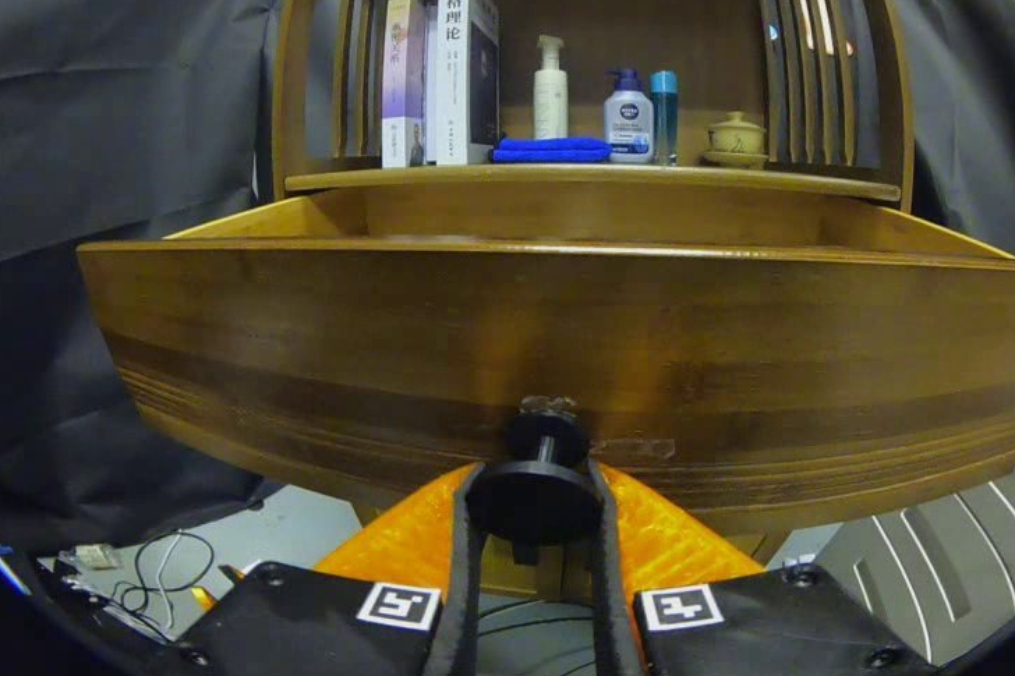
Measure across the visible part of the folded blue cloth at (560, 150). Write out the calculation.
Real size: about 13.6 cm
Edges: (492, 150), (612, 150)
Size in the image = 612 - 492 = 120 px
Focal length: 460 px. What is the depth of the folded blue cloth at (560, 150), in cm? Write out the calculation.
Depth = focal length * real size / size in the image = 460 * 13.6 / 120 = 52.1 cm
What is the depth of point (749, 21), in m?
0.541
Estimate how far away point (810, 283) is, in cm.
11.8
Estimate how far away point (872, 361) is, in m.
0.126
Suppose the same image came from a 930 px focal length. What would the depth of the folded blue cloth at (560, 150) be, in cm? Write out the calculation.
Depth = focal length * real size / size in the image = 930 * 13.6 / 120 = 105.4 cm
